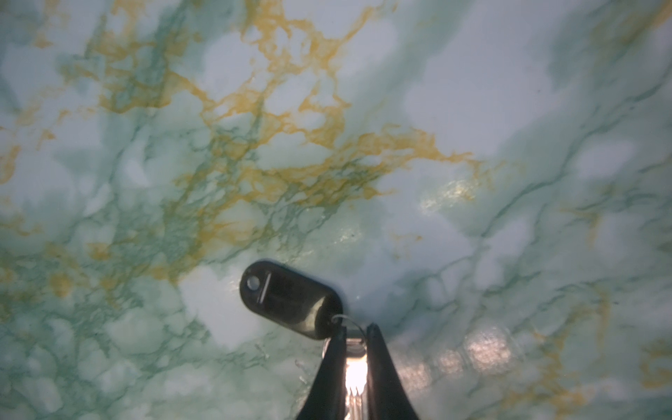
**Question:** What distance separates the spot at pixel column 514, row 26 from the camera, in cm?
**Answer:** about 8.2 centimeters

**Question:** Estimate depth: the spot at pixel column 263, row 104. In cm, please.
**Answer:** about 9.9 centimeters

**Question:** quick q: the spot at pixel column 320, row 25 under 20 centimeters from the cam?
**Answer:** yes

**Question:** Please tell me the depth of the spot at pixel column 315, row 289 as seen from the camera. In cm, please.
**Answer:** about 10.1 centimeters

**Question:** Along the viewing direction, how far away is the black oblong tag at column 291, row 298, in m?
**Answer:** about 0.102 meters

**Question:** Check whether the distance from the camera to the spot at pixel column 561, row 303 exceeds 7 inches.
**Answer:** no

